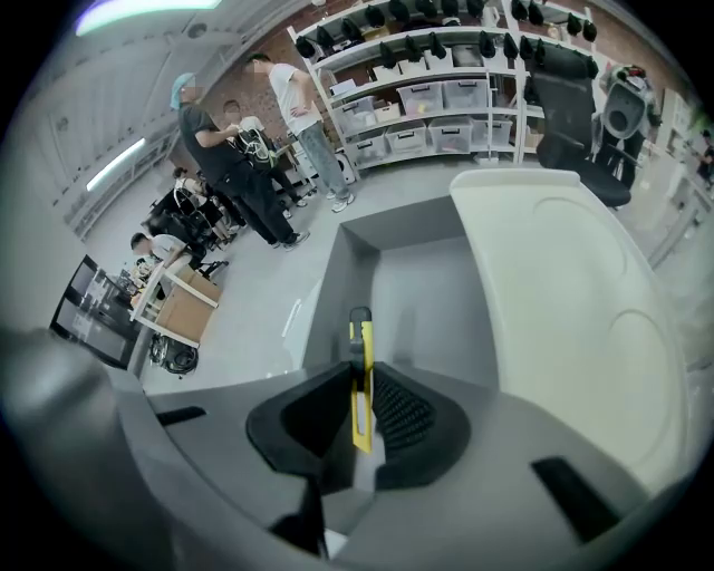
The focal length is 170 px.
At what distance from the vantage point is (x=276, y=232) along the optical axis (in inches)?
55.59

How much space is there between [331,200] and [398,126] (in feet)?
3.81

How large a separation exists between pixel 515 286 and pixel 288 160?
3.44 metres

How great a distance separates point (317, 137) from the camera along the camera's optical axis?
45.73 inches

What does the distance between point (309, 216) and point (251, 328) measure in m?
1.36

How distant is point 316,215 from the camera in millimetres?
1817

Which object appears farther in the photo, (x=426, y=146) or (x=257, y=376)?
(x=426, y=146)

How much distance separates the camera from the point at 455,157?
64.81 inches

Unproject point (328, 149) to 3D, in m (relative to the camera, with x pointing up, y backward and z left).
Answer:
(1.196, -1.282, 0.308)

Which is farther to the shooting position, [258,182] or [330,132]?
[330,132]

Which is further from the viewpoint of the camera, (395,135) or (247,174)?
(395,135)

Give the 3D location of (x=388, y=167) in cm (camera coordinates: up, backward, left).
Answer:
(150.8, -196.6, -35.1)

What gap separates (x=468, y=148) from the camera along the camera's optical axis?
1.26m

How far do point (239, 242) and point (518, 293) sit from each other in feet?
10.39

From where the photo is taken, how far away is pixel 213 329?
1.37m

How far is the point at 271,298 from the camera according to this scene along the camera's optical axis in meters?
1.30

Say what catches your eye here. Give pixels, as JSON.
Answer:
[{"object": "yellow knife", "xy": [358, 335]}]

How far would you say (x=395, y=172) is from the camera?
182.6cm
